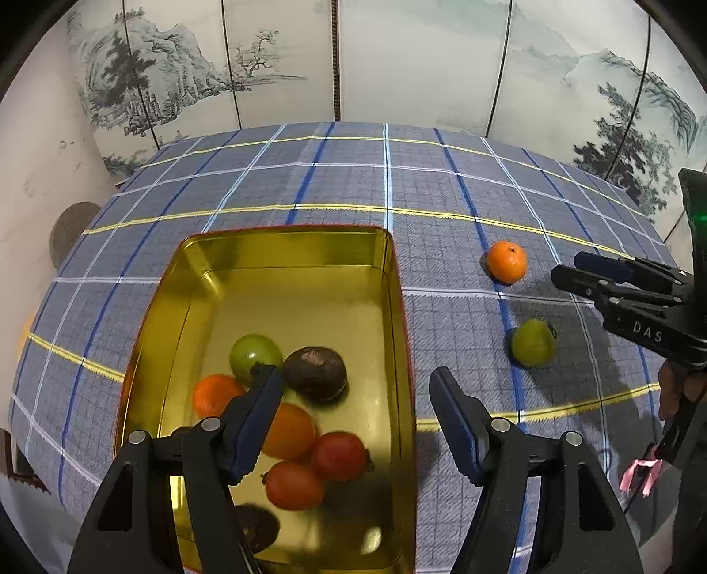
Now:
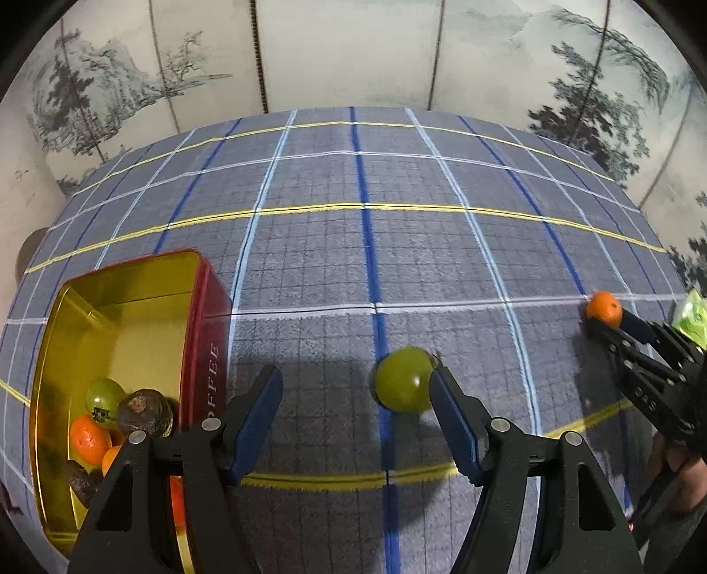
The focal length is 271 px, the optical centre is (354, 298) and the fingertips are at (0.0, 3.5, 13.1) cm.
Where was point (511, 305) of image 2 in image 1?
[579, 305]
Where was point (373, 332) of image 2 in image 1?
[500, 312]
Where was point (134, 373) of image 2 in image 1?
[284, 334]
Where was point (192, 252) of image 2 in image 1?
[375, 227]
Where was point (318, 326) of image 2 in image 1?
[463, 304]
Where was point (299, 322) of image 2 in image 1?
[449, 300]
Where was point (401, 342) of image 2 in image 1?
[518, 320]
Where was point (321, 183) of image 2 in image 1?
[436, 194]
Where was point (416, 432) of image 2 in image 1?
[535, 384]
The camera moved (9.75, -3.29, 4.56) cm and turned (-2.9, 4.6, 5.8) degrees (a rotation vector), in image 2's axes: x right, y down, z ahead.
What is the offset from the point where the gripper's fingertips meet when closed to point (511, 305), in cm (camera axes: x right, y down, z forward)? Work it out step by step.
In image 1: (579, 305)
Lens distortion: too large to triangulate
Estimated depth: about 18.6 cm
Right of the camera: about 12.2 cm
Down from the camera: about 0.5 cm
Offset = (right, down, depth) - fingertips = (12.2, 0.5, 18.6) - (0.0, 3.5, 13.1) = (12.2, -3.0, 5.5) cm
Between the fingers? no
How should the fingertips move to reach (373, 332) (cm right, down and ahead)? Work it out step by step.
In image 1: (500, 312)
Lens distortion: too large to triangulate
Estimated depth: about 17.4 cm
Right of the camera = (x - centre x) * depth / focal length = (373 - 354) * 17.4 / 271 = 1.2 cm
Down from the camera = (y - centre y) * depth / focal length = (332 - 298) * 17.4 / 271 = 2.2 cm
Offset = (right, down, depth) - fingertips = (1.2, 2.2, 17.4) - (0.0, 3.5, 13.1) = (1.2, -1.3, 4.3) cm
Between the fingers? no
